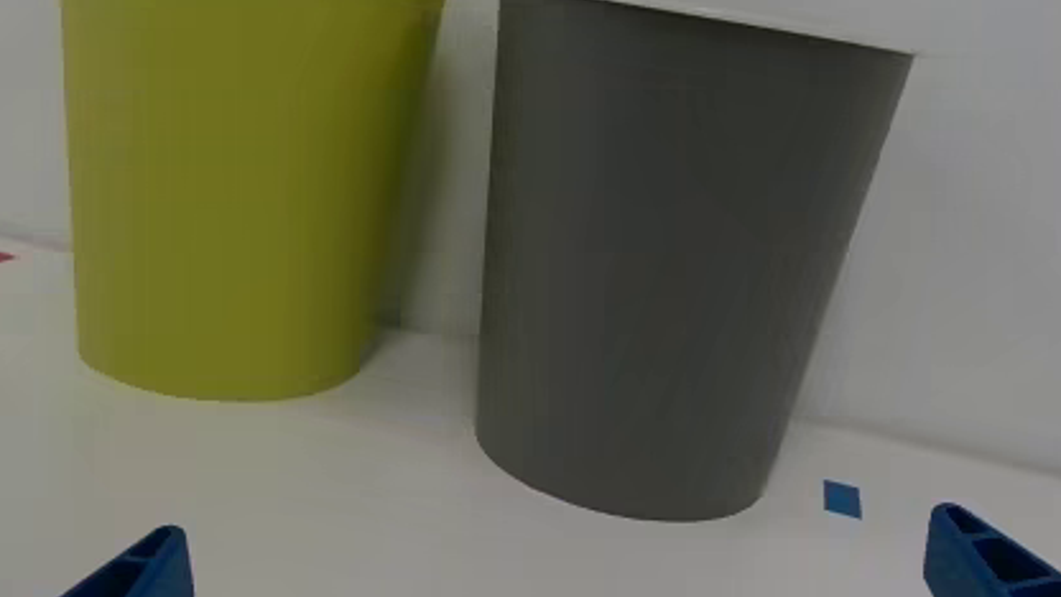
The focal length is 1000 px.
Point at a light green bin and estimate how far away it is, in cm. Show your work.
Pixel: (238, 164)
Opposite edges: (69, 143), (396, 196)
Size in the image = √((396 − 69)² + (196 − 143)²) = 331 px
Real size ≈ 16.3 cm
Distance = focal length × real size ÷ size in the image = 1000 × 16.3 ÷ 331 = 49.2 cm
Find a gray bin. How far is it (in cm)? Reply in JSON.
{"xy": [664, 248], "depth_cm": 42.2}
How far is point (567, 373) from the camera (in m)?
0.453
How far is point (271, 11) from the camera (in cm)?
44.2
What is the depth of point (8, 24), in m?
0.658
